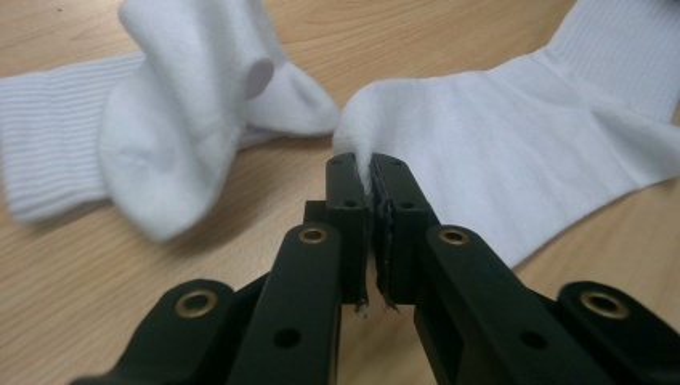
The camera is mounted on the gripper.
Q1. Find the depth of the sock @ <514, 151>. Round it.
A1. Roughly 16 centimeters.

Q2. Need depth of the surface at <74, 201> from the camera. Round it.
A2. Roughly 12 centimeters.

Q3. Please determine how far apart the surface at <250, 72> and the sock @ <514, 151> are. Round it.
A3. Roughly 12 centimeters.

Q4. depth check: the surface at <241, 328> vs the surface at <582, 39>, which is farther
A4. The surface at <582, 39>.

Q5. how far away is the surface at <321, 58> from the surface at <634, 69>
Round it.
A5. Roughly 17 centimeters.

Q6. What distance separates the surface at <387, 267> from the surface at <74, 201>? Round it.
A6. Roughly 11 centimeters.

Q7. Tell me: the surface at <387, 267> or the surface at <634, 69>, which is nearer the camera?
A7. The surface at <387, 267>.

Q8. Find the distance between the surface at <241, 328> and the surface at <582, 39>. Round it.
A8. Roughly 23 centimeters.

